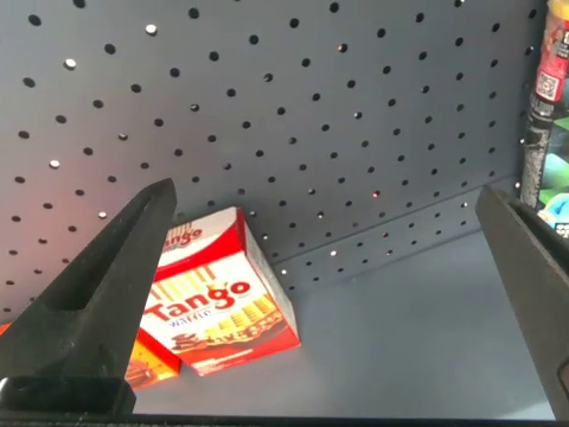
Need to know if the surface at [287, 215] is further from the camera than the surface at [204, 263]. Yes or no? Yes.
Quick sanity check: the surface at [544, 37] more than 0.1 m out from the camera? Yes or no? Yes.
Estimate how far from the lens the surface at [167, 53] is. Approx. 0.224 m.
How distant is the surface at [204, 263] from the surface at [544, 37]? Approx. 0.259 m.
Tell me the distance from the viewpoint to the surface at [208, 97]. Approx. 0.245 m.
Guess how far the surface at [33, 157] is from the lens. Approx. 0.250 m.
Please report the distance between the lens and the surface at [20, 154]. Approx. 0.247 m.
